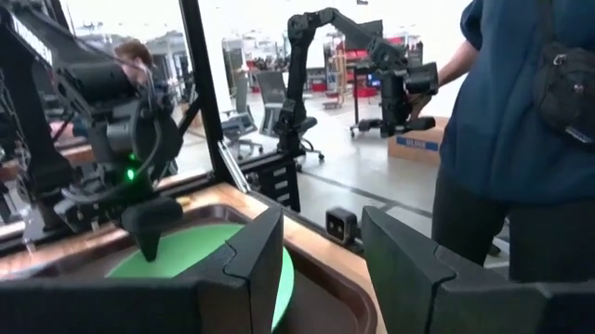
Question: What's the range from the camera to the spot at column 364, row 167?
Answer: approximately 3.08 metres

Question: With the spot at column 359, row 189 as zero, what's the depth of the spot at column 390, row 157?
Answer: approximately 0.67 metres

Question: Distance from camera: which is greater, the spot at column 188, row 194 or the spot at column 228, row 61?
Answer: the spot at column 228, row 61

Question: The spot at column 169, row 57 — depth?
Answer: approximately 4.23 metres

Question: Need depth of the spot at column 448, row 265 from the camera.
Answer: approximately 0.06 metres

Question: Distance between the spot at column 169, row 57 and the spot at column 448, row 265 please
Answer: approximately 4.85 metres

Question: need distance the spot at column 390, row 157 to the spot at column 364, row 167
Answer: approximately 0.39 metres

